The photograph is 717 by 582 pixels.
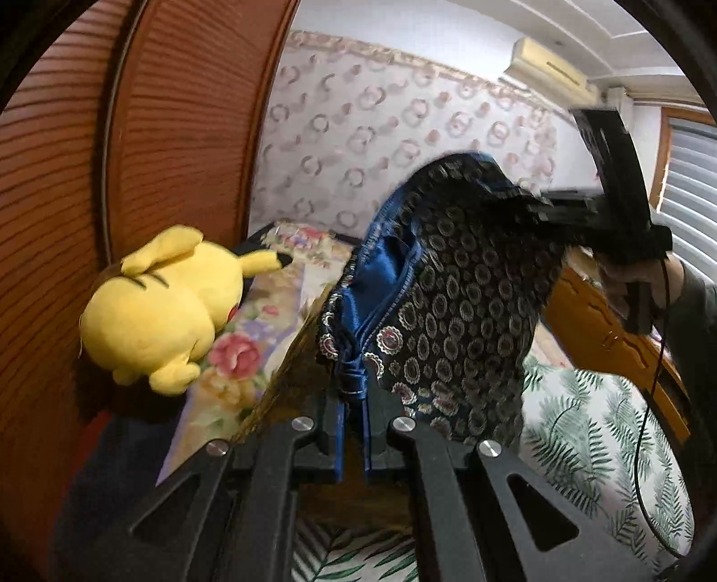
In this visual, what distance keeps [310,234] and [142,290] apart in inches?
38.29

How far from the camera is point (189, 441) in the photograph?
0.33m

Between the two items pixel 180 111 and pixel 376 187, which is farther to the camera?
pixel 376 187

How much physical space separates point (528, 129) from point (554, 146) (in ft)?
0.95

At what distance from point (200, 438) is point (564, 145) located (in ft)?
8.89

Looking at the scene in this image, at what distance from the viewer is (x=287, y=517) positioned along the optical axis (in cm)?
4.5

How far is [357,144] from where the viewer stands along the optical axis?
68.06 inches

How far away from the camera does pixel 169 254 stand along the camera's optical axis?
42.8 centimetres

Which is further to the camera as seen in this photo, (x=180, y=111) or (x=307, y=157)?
(x=307, y=157)

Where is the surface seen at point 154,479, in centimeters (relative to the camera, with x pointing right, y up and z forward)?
(-30.3, -27.7, 25.1)

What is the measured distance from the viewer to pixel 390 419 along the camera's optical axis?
8.2 centimetres

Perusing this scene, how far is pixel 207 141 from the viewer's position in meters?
0.62

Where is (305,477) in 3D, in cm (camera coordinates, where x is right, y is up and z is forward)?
(-1.4, -5.2, 6.3)

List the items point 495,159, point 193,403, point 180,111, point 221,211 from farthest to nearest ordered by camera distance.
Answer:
point 495,159 → point 221,211 → point 180,111 → point 193,403

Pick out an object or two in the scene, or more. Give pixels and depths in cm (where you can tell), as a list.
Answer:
- yellow plush toy [164, 305]: 34.6 cm
- dark navy garment [453, 287]
- floral quilt [249, 355]: 52.5 cm
- leaf-print bedding [584, 431]

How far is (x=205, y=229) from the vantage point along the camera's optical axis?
0.77m

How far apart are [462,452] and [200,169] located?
839 mm

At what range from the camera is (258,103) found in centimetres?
81.6
